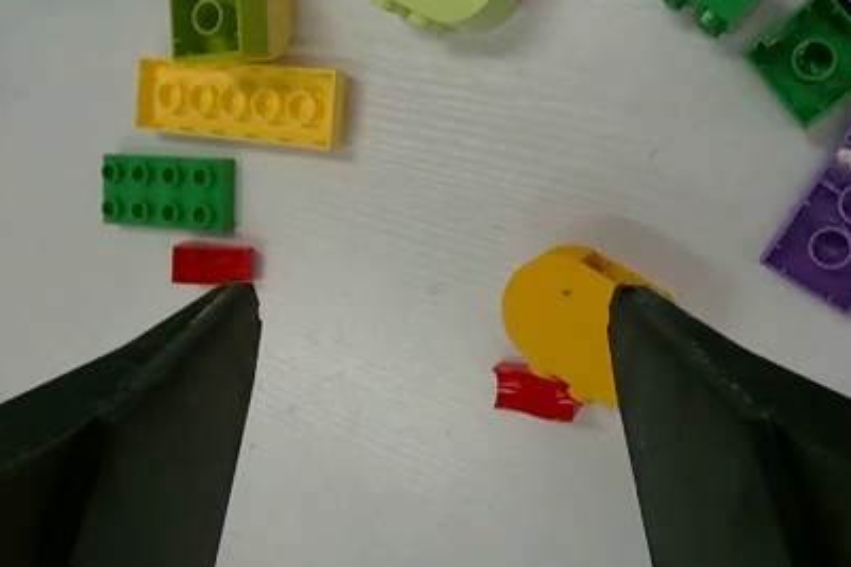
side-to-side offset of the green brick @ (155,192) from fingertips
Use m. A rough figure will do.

Roughly 0.12 m to the left for the green brick @ (155,192).

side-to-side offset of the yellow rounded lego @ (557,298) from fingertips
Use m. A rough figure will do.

Roughly 0.04 m to the right for the yellow rounded lego @ (557,298).

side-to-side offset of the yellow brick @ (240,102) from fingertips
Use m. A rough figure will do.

Roughly 0.08 m to the left for the yellow brick @ (240,102).

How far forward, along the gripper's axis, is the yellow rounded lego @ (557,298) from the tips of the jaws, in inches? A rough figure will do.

About 3 in, forward only.

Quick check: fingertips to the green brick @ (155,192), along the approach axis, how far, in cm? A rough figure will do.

Roughly 15 cm.

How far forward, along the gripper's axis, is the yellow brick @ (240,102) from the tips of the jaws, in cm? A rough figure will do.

Roughly 17 cm ahead of the tips.

